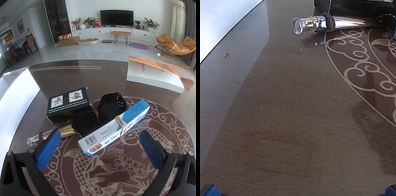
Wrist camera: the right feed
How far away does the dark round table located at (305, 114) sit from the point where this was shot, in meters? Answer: 0.152
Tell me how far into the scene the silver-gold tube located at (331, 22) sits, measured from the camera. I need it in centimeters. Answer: 22.9
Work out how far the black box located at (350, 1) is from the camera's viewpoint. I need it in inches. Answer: 10.4
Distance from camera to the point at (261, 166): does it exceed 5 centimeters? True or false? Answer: true
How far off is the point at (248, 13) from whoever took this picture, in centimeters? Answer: 31.0
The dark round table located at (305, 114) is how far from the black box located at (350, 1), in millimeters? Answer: 209
